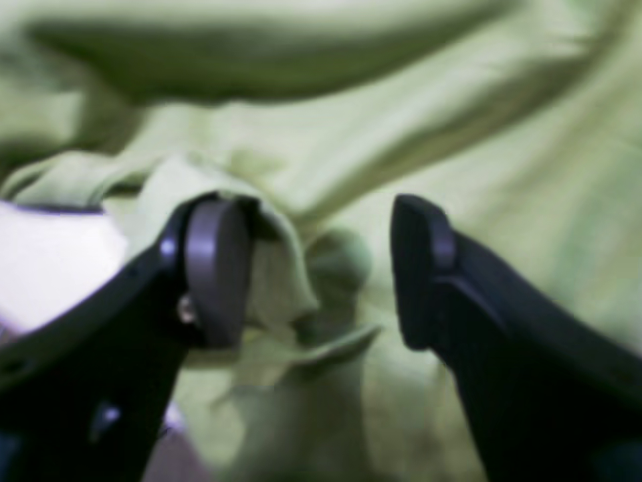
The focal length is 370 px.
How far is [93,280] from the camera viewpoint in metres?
0.15

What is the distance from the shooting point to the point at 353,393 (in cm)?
13.3

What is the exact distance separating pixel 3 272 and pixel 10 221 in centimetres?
2.3

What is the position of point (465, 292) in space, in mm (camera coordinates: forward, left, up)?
(72, -28, -10)

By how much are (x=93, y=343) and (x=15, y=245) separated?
0.454ft

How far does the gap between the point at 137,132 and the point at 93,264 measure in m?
0.06

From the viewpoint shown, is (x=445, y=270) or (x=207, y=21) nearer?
(x=445, y=270)

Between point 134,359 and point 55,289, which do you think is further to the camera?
point 55,289

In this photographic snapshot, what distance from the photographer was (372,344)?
133mm

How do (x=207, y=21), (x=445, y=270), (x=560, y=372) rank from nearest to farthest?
(x=560, y=372) < (x=445, y=270) < (x=207, y=21)

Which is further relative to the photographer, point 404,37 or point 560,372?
point 404,37

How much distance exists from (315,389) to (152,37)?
0.462 feet

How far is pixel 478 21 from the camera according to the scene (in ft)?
0.43

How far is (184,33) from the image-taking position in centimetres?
13.1

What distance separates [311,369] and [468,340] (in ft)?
0.25

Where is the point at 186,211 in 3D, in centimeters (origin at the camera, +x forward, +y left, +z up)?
(8.4, 3.1, 0.7)

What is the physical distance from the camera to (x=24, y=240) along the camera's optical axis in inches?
6.21

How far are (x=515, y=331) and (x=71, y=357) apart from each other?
0.231ft

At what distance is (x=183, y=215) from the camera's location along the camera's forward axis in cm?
8.3

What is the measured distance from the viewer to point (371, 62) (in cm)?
13.5

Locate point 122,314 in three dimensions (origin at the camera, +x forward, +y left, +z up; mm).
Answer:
(66, 36, -13)

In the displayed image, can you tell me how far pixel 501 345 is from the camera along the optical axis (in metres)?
0.06

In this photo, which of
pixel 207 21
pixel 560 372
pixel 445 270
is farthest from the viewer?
pixel 207 21
